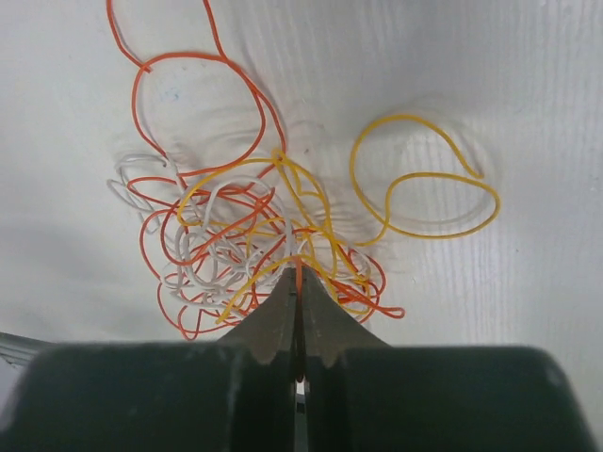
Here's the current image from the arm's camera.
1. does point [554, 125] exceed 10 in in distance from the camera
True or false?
False
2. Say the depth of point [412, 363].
Approximately 1.3 in
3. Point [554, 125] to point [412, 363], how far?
Approximately 6.1 in
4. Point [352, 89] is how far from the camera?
Approximately 6.4 in
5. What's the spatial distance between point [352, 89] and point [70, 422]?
Approximately 6.3 in
